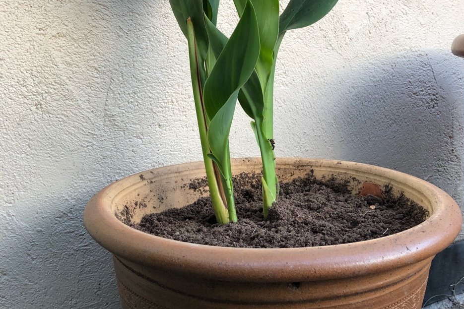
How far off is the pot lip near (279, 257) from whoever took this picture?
67.6 cm
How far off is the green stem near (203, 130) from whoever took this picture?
85.3 cm
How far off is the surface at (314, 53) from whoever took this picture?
113.0 cm
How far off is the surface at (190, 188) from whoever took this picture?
95.9 cm
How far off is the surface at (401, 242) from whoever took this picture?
71.1 cm
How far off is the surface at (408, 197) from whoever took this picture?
90.8 cm
